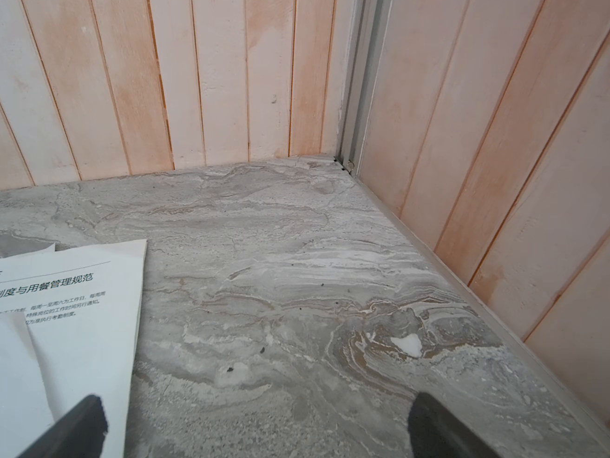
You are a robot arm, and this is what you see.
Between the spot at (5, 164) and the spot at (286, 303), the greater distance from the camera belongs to the spot at (5, 164).
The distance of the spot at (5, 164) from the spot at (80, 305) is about 30.0 cm.
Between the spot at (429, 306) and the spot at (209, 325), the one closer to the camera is the spot at (209, 325).
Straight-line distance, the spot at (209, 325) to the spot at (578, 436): 24.2 cm.
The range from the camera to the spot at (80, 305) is 23.3 cm.
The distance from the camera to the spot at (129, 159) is 42.6 cm.
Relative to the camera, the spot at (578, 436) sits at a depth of 21.6 cm.
